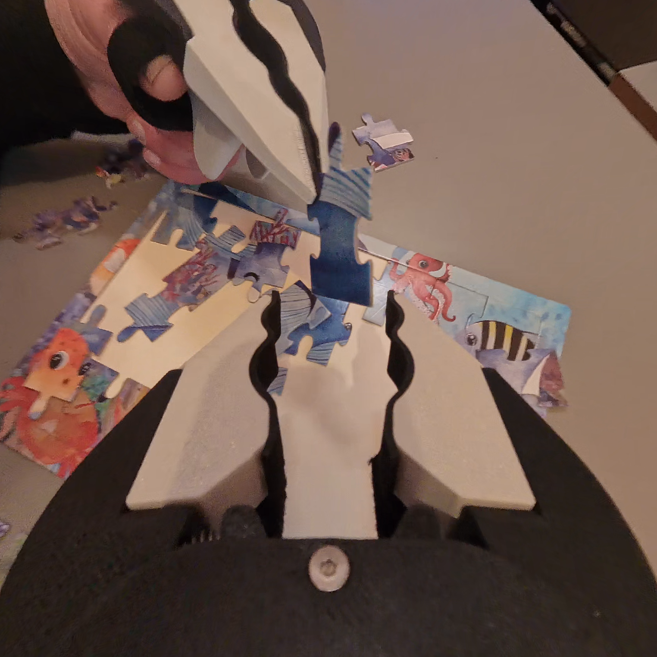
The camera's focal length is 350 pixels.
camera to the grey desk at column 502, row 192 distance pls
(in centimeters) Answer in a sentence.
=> The z-distance from the camera to the grey desk at column 502, row 192 is 25.2 cm.
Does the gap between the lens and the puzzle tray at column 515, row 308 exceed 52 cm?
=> No.
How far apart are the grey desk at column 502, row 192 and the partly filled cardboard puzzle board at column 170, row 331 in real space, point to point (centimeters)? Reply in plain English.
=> Straight-line distance, the grey desk at column 502, row 192 to the partly filled cardboard puzzle board at column 170, row 331: 25.2 cm.
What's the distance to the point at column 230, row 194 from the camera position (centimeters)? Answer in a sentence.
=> Measured from the camera, the point at column 230, row 194 is 26.6 cm away.
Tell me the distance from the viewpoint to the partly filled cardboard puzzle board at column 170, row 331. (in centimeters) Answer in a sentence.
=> The photo places the partly filled cardboard puzzle board at column 170, row 331 at a depth of 22.7 cm.
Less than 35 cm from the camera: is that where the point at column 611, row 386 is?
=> Yes.
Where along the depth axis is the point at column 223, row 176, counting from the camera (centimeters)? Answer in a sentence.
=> The point at column 223, row 176 has a depth from the camera of 26.9 cm.
